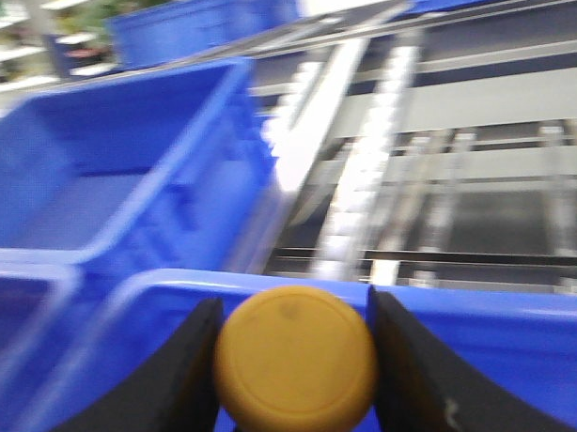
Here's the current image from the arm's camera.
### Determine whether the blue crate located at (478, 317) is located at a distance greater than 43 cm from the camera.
no

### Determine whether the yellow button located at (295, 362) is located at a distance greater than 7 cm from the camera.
yes

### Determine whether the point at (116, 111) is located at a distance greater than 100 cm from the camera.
no

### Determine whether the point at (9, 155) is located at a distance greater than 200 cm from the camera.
no

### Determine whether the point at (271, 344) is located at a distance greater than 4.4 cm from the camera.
yes

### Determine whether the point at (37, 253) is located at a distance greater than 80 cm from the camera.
no

